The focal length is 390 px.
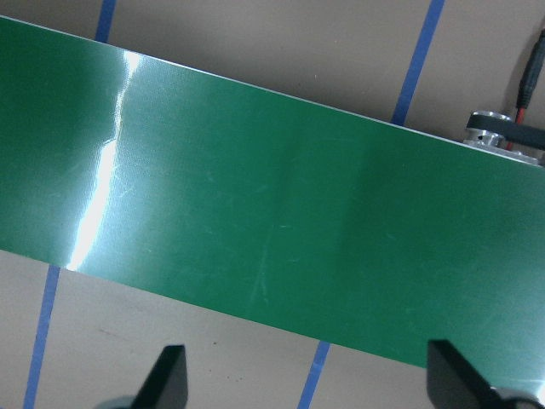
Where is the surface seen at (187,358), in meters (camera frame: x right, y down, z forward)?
(-0.075, 0.132, 0.336)

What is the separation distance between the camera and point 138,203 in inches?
9.37

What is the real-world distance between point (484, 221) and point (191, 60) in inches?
8.76

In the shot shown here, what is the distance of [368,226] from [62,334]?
0.279 m

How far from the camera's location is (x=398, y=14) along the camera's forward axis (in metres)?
0.271

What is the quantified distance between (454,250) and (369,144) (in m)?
0.082

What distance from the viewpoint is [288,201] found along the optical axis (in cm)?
23.3

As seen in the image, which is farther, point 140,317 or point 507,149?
point 140,317

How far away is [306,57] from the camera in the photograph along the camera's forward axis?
0.918 ft

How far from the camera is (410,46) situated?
275 mm

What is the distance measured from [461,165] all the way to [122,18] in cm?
24.9

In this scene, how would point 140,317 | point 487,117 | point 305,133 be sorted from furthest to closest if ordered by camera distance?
point 140,317 > point 487,117 > point 305,133

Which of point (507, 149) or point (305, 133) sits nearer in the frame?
point (305, 133)

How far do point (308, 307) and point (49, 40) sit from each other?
8.56 inches

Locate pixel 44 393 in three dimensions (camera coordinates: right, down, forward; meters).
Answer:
(-0.208, 0.170, 0.352)

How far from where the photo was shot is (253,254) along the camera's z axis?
0.788 feet

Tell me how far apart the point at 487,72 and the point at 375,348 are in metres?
0.204

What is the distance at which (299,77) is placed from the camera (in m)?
0.283

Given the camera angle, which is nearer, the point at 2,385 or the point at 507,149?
the point at 507,149

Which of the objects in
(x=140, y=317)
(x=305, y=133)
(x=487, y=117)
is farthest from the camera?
(x=140, y=317)

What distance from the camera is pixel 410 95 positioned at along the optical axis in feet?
0.924

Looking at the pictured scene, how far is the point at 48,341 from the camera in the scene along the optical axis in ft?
1.116

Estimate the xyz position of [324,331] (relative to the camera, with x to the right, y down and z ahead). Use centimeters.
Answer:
(3.1, 8.0, 24.9)
